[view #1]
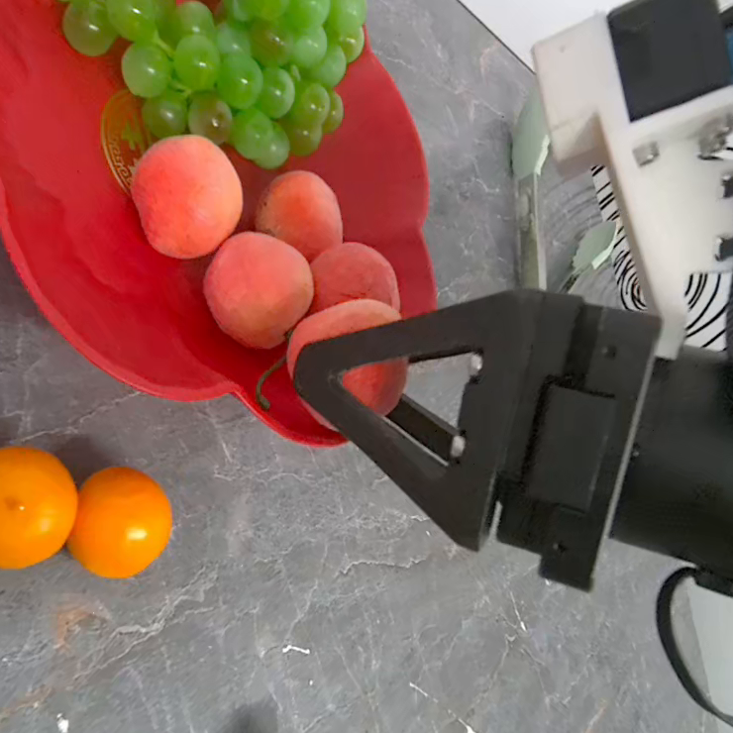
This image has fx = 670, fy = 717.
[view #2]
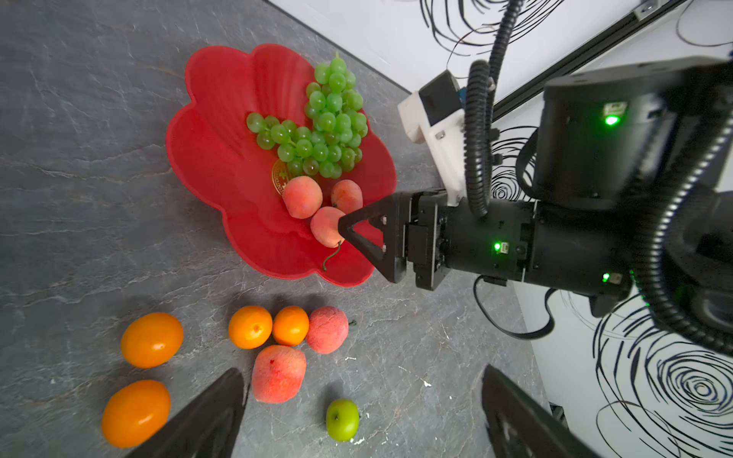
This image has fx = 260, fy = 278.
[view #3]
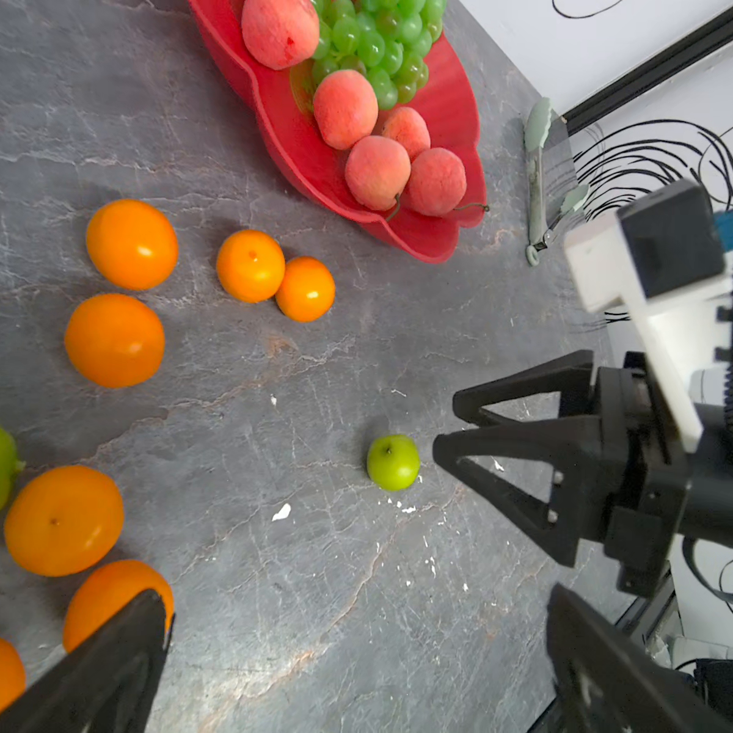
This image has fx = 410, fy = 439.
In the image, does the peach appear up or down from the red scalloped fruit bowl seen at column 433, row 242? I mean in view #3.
up
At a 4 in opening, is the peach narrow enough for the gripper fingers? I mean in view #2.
yes
